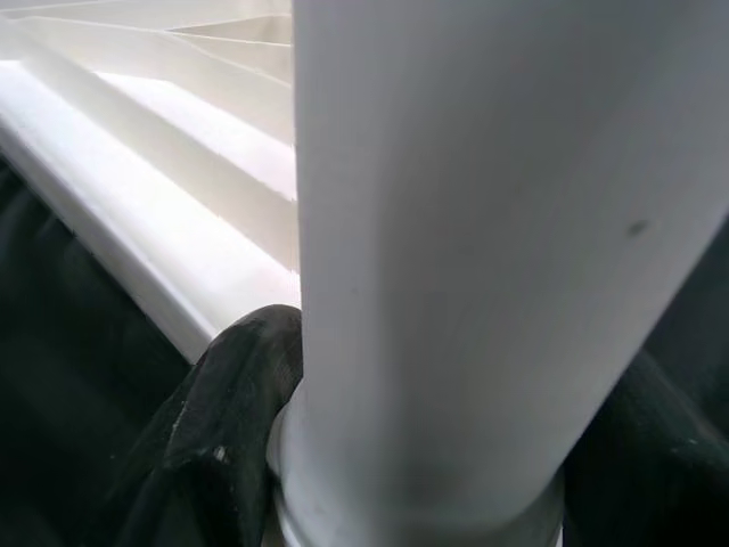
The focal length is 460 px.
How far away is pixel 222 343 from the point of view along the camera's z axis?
70 mm

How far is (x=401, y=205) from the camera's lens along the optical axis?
50mm

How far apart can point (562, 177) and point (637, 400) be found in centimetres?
3.2

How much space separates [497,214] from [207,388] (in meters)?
0.043

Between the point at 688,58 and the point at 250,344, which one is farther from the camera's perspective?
the point at 250,344

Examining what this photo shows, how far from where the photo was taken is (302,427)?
64mm

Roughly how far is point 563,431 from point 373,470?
2.4 centimetres

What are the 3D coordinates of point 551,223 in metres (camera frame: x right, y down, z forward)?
(0.019, -0.005, 0.048)

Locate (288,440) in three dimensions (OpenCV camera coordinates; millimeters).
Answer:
(-11, 24, 66)

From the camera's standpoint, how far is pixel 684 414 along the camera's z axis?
0.057m

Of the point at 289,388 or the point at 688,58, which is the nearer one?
the point at 688,58

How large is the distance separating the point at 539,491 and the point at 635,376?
2.0cm

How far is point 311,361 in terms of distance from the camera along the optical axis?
2.40 inches

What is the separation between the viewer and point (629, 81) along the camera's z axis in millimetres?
42

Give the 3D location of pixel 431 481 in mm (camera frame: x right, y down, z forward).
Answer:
(8, 26, 56)

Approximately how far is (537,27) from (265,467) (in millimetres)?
62

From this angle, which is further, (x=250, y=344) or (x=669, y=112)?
(x=250, y=344)

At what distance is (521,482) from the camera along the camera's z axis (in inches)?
2.29

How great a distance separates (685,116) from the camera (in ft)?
0.144

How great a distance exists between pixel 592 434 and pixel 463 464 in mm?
18

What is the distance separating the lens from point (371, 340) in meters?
0.053
